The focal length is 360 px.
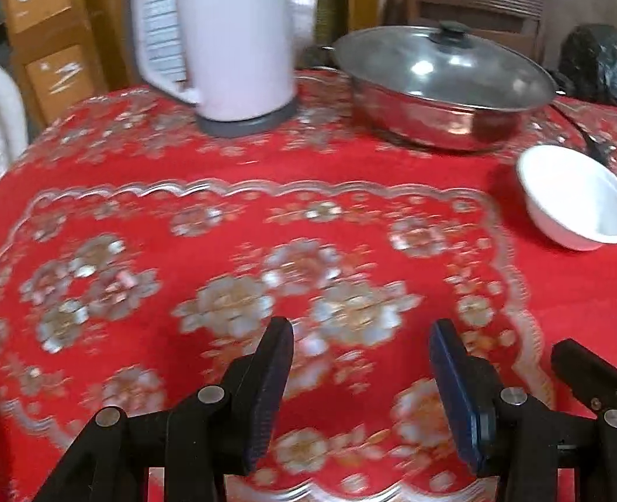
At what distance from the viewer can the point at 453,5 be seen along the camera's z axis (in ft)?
2.14

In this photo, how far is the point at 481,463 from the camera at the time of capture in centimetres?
6.2

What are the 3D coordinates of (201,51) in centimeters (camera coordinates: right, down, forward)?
(-12.0, -20.8, 33.1)

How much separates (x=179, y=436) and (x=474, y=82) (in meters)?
0.47

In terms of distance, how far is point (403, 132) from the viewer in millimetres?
345

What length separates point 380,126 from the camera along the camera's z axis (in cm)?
36.6

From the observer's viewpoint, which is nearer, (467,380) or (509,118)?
(467,380)

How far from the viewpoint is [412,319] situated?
0.24m

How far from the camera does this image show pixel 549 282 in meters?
0.24

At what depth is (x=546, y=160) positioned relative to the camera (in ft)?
0.93

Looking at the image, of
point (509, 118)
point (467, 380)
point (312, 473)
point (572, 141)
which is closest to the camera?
point (467, 380)

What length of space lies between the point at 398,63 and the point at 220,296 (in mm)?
355

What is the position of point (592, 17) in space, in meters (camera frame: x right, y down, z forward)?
(0.760, -0.660, 0.606)

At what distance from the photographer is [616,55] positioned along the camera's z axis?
0.44m

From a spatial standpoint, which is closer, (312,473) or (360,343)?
(312,473)

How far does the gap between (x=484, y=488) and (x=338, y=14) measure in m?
1.00

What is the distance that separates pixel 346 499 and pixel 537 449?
151mm

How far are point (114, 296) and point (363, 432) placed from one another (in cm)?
21.7

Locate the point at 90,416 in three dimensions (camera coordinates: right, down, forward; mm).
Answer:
(-158, 115, 202)

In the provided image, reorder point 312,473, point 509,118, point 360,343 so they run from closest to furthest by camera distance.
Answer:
1. point 312,473
2. point 360,343
3. point 509,118

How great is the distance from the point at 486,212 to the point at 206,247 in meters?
0.25

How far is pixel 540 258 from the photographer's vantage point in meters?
0.26

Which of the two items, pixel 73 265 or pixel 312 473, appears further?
pixel 73 265
